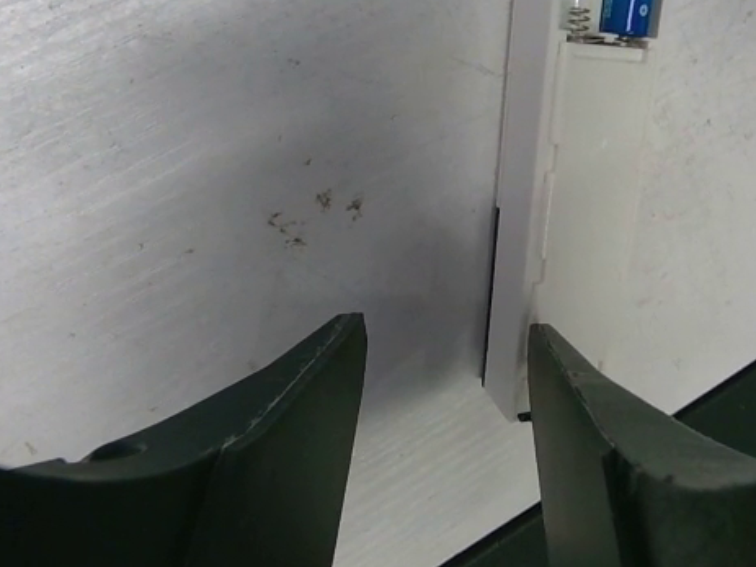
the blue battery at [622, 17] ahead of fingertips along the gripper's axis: 4.9 cm
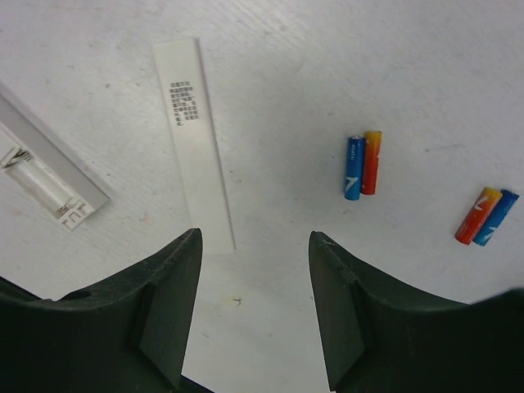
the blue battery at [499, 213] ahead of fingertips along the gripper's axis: 5.0 cm
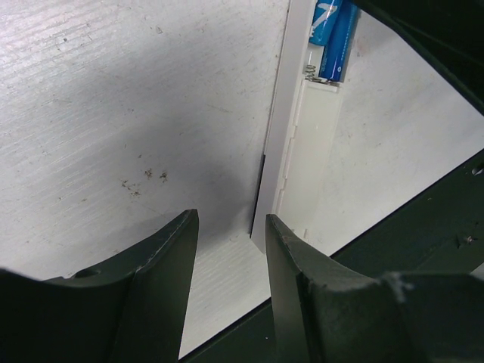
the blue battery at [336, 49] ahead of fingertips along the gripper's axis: 5.6 cm
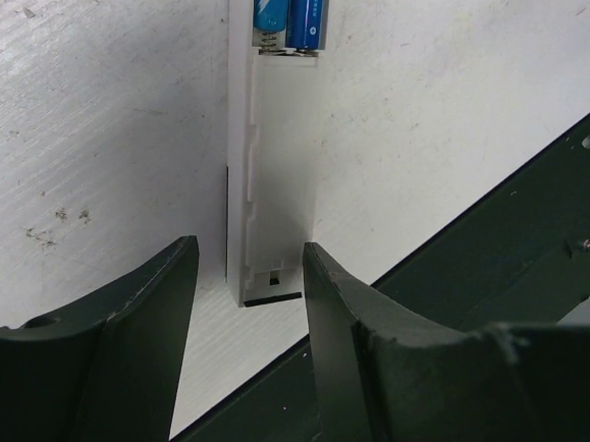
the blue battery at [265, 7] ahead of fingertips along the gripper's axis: 3.7 cm
